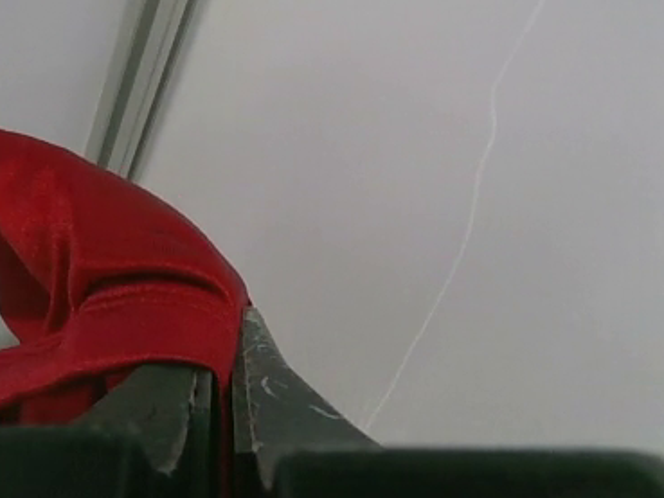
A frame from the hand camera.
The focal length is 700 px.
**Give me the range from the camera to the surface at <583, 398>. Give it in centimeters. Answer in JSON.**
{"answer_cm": 39.4}

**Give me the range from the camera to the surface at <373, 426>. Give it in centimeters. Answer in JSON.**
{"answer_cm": 46.7}

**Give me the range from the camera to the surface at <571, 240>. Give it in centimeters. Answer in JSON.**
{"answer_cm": 35.6}

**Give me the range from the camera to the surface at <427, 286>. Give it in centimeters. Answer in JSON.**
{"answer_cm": 40.0}

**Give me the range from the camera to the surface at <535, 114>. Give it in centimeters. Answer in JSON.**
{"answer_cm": 33.4}

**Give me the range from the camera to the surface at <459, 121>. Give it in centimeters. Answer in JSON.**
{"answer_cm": 34.8}

